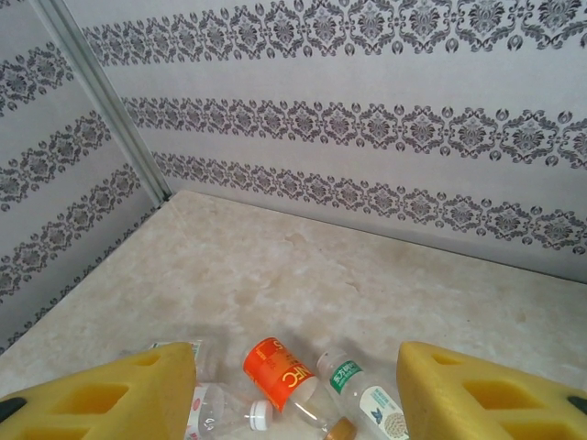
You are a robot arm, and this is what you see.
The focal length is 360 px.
depth to the green-label bottle at column 362, row 394: 15.4 inches.
farther of the spot at column 273, row 387 and the spot at column 552, row 291: The spot at column 552, row 291.
the green-label bottle at column 362, row 394 ↔ the orange bottle at column 280, row 371 distance: 3.9 inches.
the orange bottle at column 280, row 371 z-depth: 16.8 inches.
the spot at column 119, row 315 z distance from camera: 24.7 inches.
camera range to the spot at column 135, row 185: 33.8 inches.
further back: the spot at column 313, row 267 or the spot at column 434, row 14: The spot at column 313, row 267.
